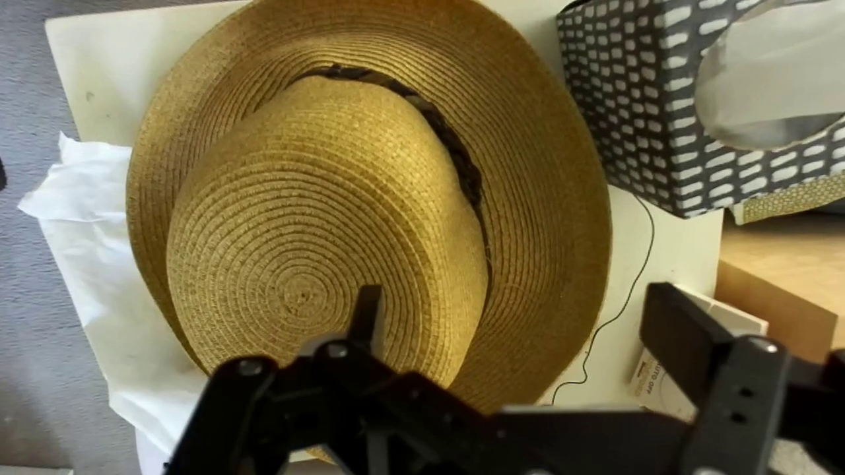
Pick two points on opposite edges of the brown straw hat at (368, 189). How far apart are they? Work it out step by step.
True size ≈ 29.9 cm
Edge pixels: (132, 155), (609, 225)
Size in pixels = √((609 − 132)² + (225 − 155)²) = 482 px
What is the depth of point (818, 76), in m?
0.186
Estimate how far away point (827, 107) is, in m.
0.186
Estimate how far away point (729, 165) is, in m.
0.231
